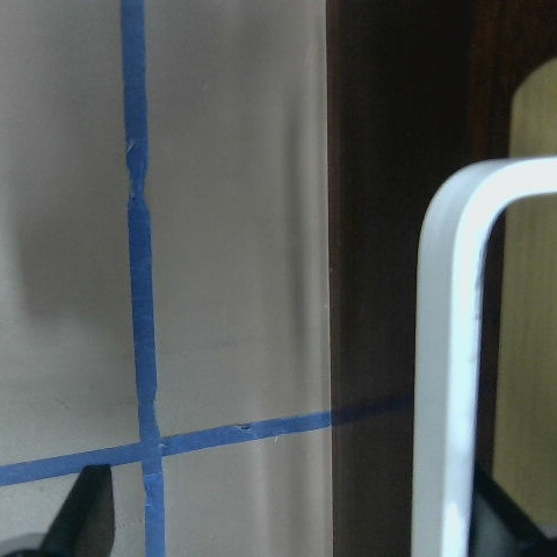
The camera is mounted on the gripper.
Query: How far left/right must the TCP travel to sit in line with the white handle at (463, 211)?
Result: right: 1.7 in
